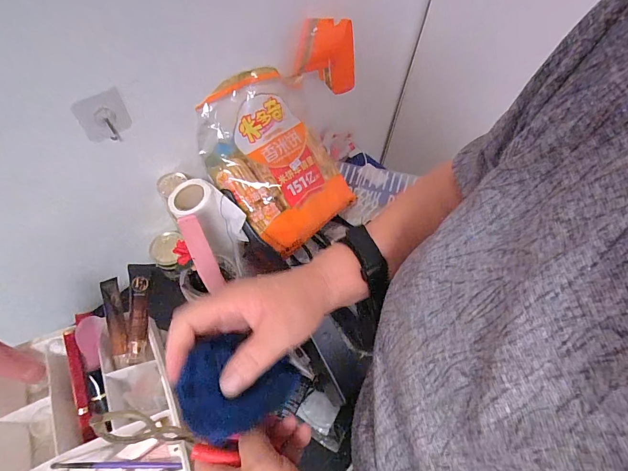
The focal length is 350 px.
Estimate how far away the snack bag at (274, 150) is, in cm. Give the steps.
Opposite edges: (219, 84), (313, 236)
Actual span ≈ 31.2 cm
Span in pixels = √((313 − 219)² + (236 − 84)²) = 179 px
Distance from the camera = focal length × actual span ÷ span in pixels = 350 × 31.2 ÷ 179 = 61.0 cm
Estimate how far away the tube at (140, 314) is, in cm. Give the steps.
Opposite edges: (140, 264), (139, 363)
Actual span ≈ 12.5 cm
Span in pixels = √((140 − 139)² + (363 − 264)²) = 99 px
Distance from the camera = focal length × actual span ÷ span in pixels = 350 × 12.5 ÷ 99 = 44.2 cm
